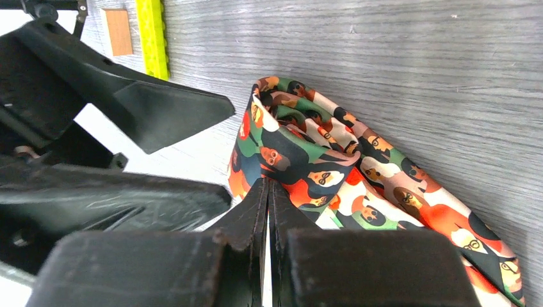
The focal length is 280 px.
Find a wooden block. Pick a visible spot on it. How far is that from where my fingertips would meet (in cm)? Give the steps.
Where the fingertips would meet: at (267, 185), depth ≈ 14.9 cm
Wooden block: at (116, 15), depth ≈ 31.0 cm
Forward = object depth - fingertip depth = 31.0 - 14.9 = 16.1 cm
Right of the fingertips ≈ -17.4 cm
Down from the fingertips ≈ -17.4 cm
Straight-line distance = sqrt(forward^2 + right^2 + down^2) = sqrt(16.1^2 + (-17.4)^2 + (-17.4)^2) = 29.4 cm
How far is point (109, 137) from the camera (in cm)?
50.0
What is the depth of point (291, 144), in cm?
13.1
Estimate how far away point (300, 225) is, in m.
0.085
